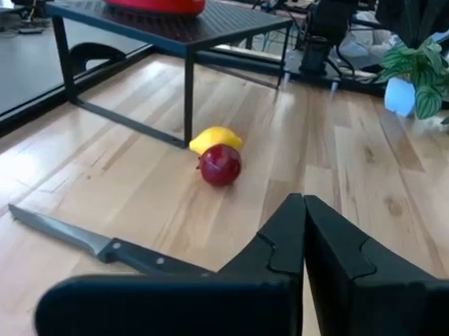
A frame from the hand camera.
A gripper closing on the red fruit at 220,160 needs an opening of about 0.05 metres.
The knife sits 0.26 metres from the camera.
